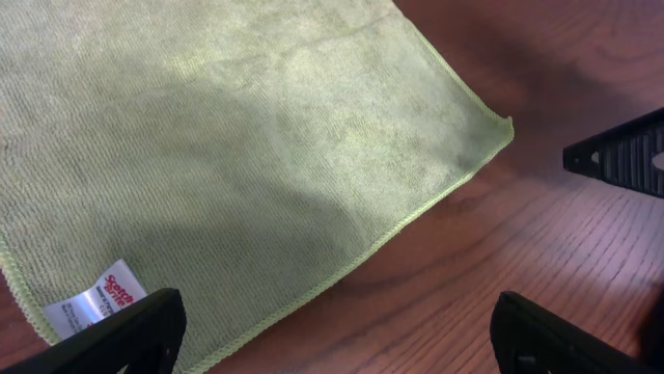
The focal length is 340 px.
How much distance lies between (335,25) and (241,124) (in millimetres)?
119

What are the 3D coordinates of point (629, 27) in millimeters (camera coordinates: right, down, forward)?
(368, -200, 418)

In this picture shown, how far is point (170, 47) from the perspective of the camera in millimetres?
209

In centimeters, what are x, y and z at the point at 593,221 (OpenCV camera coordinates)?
(20.6, 2.7, 26.5)

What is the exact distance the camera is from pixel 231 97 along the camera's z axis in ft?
0.682

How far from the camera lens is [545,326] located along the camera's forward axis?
2.85 inches

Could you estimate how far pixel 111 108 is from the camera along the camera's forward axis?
18.3 centimetres

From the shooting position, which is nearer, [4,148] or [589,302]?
[4,148]

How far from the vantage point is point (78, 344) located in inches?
2.45

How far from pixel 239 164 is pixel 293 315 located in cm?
8.8

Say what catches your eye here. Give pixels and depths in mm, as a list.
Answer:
- hem [350,268]: 189 mm

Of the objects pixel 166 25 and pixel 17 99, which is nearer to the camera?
pixel 17 99

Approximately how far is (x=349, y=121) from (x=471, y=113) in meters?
0.110

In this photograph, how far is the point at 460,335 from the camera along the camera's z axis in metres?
0.195

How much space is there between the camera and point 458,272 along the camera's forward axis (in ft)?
0.691

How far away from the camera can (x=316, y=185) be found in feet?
0.663

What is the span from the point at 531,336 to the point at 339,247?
12.3 cm

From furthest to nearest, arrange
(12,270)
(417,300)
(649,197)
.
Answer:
1. (649,197)
2. (417,300)
3. (12,270)
